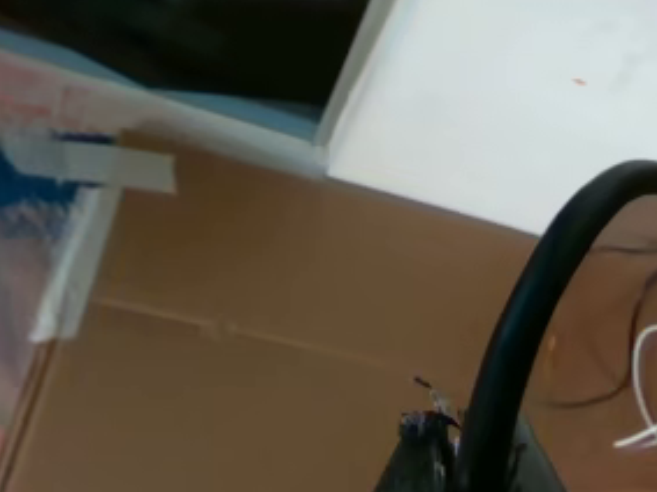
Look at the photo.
The surface at (89, 35) lies at roughly 94 centimetres from the camera.
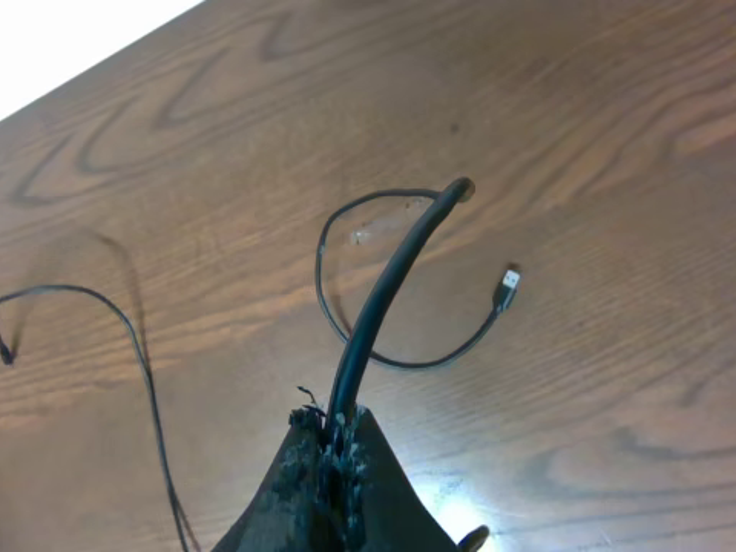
The surface at (187, 151) lies at roughly 50 centimetres from the camera.
